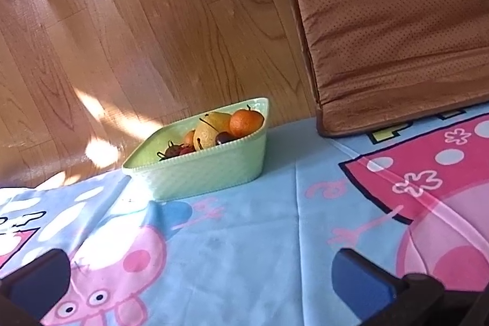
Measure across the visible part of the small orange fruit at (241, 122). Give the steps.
Physical size ≈ 4.1 cm
Edges: (229, 129), (260, 113)
Size in pixels = √((260 − 229)² + (129 − 113)²) = 35 px
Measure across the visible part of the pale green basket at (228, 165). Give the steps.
Physical size ≈ 16.1 cm
Edges: (125, 173), (265, 136)
Size in pixels = √((265 − 125)² + (173 − 136)²) = 145 px
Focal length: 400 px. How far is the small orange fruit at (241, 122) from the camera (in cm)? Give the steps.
Distance = focal length × physical size ÷ size in pixels = 400 × 4.1 ÷ 35 = 46.9 cm
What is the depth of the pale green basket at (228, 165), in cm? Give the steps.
Distance = focal length × physical size ÷ size in pixels = 400 × 16.1 ÷ 145 = 44.4 cm
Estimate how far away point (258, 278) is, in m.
0.285
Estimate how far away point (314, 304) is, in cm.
23.9
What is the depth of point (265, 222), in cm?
34.9
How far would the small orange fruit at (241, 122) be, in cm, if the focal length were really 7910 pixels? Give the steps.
Distance = focal length × physical size ÷ size in pixels = 7910 × 4.1 ÷ 35 = 926.6 cm
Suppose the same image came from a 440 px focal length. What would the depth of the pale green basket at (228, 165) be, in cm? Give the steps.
Distance = focal length × physical size ÷ size in pixels = 440 × 16.1 ÷ 145 = 48.9 cm
